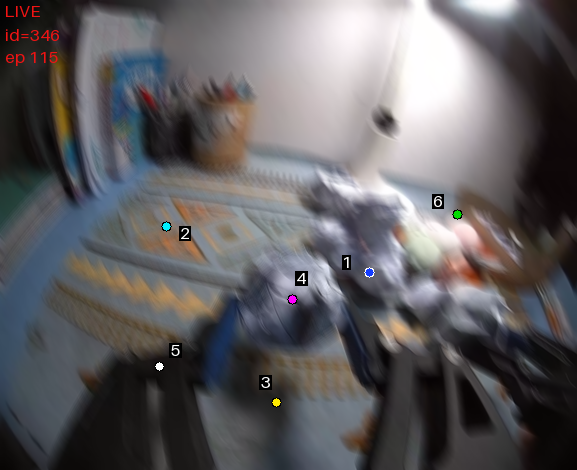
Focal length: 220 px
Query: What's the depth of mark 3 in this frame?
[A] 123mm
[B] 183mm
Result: A
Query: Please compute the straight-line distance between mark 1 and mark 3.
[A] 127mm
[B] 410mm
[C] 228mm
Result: A
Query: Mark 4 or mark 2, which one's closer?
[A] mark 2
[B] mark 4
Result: B
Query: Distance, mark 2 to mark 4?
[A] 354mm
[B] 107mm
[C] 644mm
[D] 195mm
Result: D
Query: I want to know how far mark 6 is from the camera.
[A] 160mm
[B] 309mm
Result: B
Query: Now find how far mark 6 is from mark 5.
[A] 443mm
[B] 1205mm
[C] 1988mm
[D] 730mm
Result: A
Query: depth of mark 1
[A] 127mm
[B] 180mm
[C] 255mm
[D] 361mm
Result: B
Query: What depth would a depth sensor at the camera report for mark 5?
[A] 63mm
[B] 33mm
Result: A
